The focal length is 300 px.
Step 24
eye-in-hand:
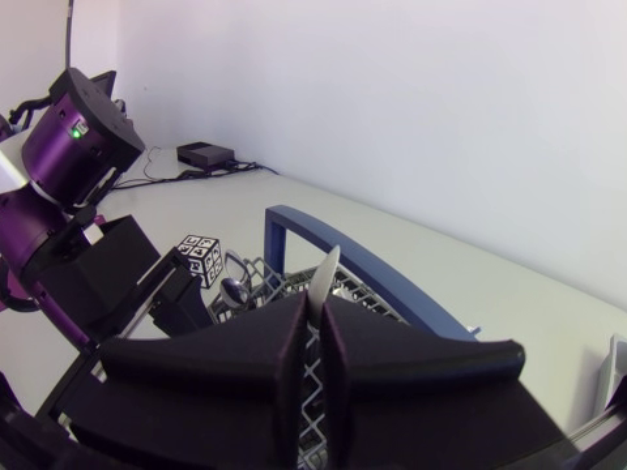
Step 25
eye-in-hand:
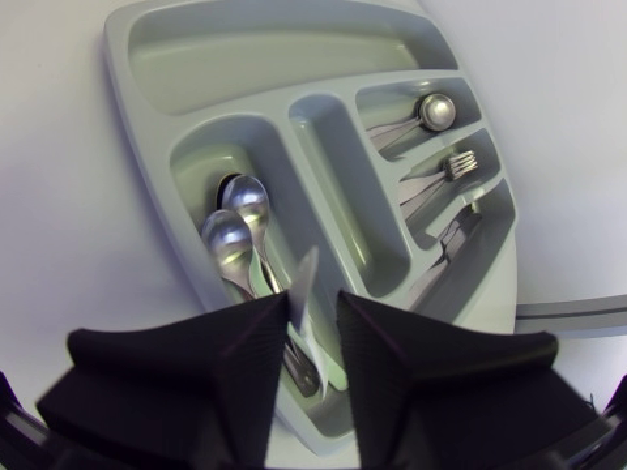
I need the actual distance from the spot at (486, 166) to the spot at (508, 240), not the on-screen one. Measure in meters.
Looks like 0.095 m.
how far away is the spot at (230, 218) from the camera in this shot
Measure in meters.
Around 0.141 m.
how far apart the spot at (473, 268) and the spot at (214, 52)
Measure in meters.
My estimate is 0.283 m.
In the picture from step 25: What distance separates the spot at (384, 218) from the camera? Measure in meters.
Approximately 0.182 m.
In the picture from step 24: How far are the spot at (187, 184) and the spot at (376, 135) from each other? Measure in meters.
Around 0.572 m, point to point.
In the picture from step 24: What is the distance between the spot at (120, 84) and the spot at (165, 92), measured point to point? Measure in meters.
Around 0.965 m, point to point.
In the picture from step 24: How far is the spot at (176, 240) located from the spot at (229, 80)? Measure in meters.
Roughly 0.680 m in a straight line.
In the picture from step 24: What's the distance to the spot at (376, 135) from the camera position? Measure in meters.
About 0.676 m from the camera.
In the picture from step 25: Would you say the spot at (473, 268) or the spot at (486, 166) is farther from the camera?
Farther: the spot at (486, 166)
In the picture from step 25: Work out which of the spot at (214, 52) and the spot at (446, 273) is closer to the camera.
Pretty sure it's the spot at (214, 52).
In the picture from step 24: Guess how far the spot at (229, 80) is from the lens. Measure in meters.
0.940 m from the camera.
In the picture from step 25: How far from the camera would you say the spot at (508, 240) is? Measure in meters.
Its depth is about 0.282 m.
